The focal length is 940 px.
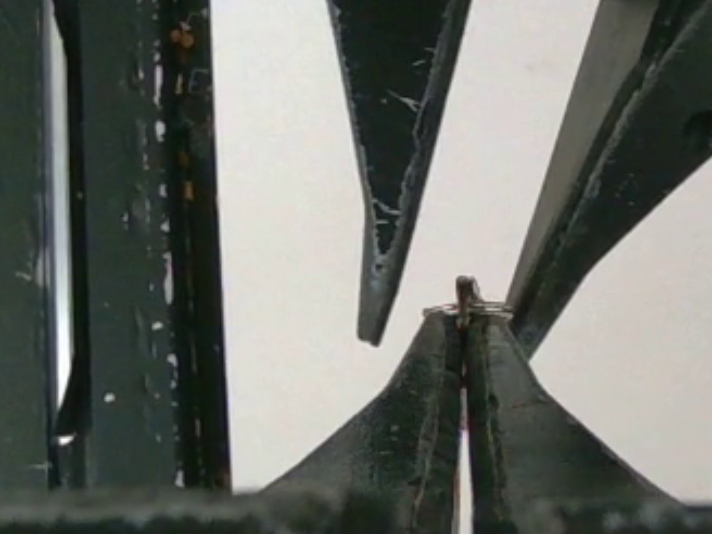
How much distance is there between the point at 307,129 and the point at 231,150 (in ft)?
0.125

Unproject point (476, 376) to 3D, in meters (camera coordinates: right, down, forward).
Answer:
(0.015, 0.013, 0.116)

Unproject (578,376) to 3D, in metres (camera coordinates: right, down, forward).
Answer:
(0.099, 0.049, 0.410)

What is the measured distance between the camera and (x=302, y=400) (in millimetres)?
433

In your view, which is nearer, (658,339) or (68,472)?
(658,339)

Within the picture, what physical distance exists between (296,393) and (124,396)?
7.9 cm

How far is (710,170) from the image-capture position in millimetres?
412

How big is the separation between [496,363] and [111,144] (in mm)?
383

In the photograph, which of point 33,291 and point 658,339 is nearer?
point 658,339

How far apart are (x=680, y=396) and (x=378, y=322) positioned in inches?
10.29

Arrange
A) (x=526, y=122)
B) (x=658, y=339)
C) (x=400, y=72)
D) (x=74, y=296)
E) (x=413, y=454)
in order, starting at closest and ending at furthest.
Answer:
(x=413, y=454)
(x=400, y=72)
(x=658, y=339)
(x=526, y=122)
(x=74, y=296)

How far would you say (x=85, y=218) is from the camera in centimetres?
46.8

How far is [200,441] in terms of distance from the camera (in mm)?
443

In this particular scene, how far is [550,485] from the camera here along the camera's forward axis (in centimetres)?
8.2

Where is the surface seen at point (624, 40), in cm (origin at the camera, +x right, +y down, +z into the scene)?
(4.1, -3.5, 13.9)

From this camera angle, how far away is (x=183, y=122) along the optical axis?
474 millimetres

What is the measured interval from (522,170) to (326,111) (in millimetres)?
99

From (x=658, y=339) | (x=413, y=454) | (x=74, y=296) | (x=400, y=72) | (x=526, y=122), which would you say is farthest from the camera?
(x=74, y=296)

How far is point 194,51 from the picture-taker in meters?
0.481

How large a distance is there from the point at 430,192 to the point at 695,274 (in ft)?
0.416

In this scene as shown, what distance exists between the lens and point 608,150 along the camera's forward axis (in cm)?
13.8

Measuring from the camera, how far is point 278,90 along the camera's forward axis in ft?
1.510

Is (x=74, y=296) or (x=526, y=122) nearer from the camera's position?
(x=526, y=122)
